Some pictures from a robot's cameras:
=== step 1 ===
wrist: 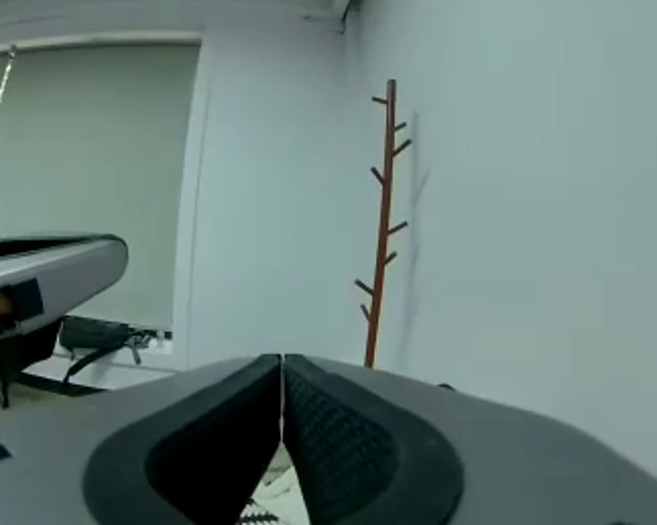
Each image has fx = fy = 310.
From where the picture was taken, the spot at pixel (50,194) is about 5.6 ft away.
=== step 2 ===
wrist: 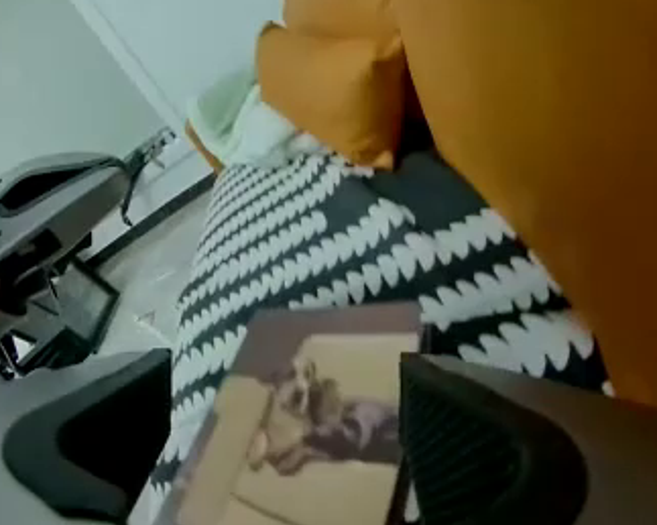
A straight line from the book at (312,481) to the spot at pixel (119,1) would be 7.2 ft long.
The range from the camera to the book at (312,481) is 0.6 ft.
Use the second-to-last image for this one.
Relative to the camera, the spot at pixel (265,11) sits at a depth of 5.9 ft.
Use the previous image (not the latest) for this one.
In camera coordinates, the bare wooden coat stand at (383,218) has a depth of 3.8 ft.
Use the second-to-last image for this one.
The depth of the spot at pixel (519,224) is 2.5 ft.
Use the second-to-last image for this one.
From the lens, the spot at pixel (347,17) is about 6.3 ft away.
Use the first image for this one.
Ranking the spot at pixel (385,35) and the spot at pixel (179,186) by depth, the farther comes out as the spot at pixel (179,186).
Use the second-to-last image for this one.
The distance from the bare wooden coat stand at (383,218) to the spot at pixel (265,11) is 6.4 ft.
